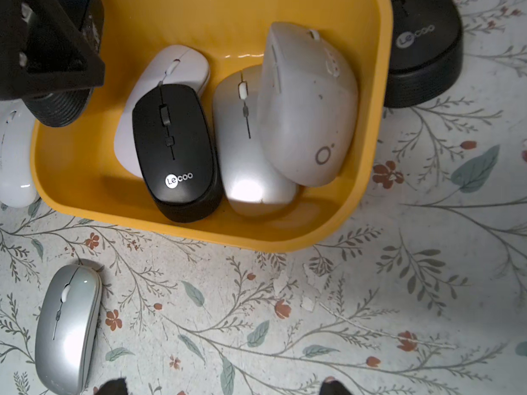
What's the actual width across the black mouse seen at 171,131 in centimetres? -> approx. 5.7 cm
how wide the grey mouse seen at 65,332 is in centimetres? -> approx. 5.5 cm
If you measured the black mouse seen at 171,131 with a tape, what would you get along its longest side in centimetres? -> approx. 9.9 cm
